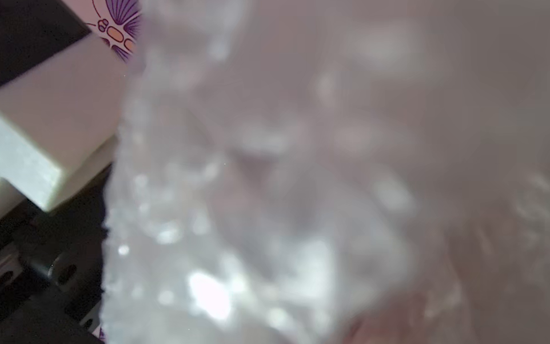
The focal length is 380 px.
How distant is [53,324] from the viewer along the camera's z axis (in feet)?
0.447

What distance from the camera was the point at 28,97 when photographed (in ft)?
0.288

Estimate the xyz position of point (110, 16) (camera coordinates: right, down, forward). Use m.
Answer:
(-0.228, -0.204, 0.594)

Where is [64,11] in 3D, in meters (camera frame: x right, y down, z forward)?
(-0.048, -0.034, 0.098)

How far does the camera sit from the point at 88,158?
0.304ft

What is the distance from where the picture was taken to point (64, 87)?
92 mm

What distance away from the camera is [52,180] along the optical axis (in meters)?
0.092

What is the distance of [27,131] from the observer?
0.087 metres

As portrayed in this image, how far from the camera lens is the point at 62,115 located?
0.297ft

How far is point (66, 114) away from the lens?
0.300 ft

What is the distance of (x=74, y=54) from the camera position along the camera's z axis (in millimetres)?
95
